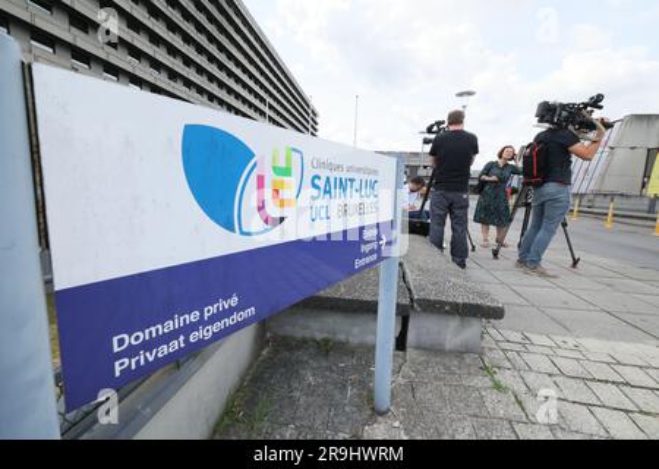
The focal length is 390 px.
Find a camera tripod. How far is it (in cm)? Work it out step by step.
Location: (527, 211)
Edge pixels: (513, 211), (580, 258)
Apparent size = sqrt((580 - 513)**2 + (258 - 211)**2) = 82 px
True size ~ 99.0 cm
Distance from the camera = focal length * true size / apparent size = 390 * 99.0 / 82 = 470.9 cm
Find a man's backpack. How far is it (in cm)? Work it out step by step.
Location: (535, 164)
Edge pixels: (533, 186), (536, 142)
Apparent size = sqrt((536 - 533)**2 + (186 - 142)**2) = 44 px
True size ~ 44.0 cm
Distance from the camera = focal length * true size / apparent size = 390 * 44.0 / 44 = 390.0 cm
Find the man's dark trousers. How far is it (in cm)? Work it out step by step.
Location: (457, 223)
Edge pixels: (444, 191), (459, 266)
Apparent size = sqrt((459 - 444)**2 + (266 - 191)**2) = 76 px
True size ~ 73.3 cm
Distance from the camera = focal length * true size / apparent size = 390 * 73.3 / 76 = 376.1 cm
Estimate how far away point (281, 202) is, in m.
1.426
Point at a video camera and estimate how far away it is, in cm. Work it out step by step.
Location: (573, 115)
Edge pixels: (536, 115), (612, 125)
Apparent size = sqrt((612 - 536)**2 + (125 - 115)**2) = 77 px
True size ~ 74.3 cm
Distance from the camera = focal length * true size / apparent size = 390 * 74.3 / 77 = 376.3 cm
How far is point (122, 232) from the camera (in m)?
1.127
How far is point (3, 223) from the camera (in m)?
1.012
